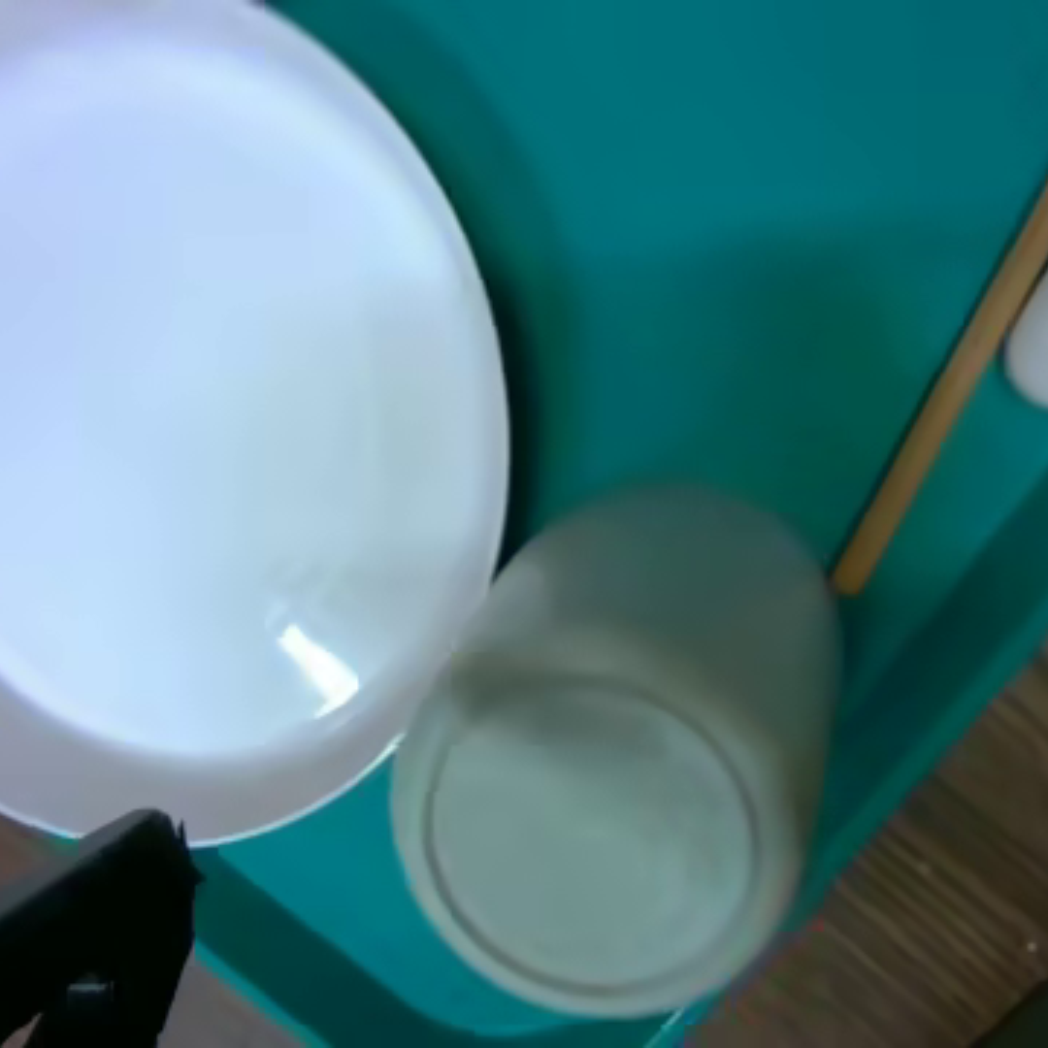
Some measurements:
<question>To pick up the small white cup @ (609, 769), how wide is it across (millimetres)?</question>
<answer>54 millimetres</answer>
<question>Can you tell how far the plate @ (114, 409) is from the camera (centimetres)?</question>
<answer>22.1 centimetres</answer>
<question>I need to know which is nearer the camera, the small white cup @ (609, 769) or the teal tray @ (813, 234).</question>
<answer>the small white cup</answer>
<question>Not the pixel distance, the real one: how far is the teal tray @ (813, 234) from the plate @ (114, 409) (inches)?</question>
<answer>6.5 inches</answer>
